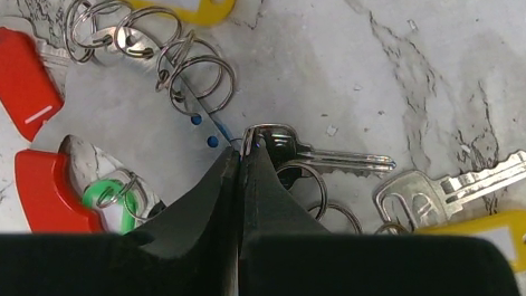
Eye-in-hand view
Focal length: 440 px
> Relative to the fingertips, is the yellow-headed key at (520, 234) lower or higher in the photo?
Lower.
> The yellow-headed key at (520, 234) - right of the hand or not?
Yes.
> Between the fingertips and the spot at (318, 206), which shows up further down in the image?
The spot at (318, 206).
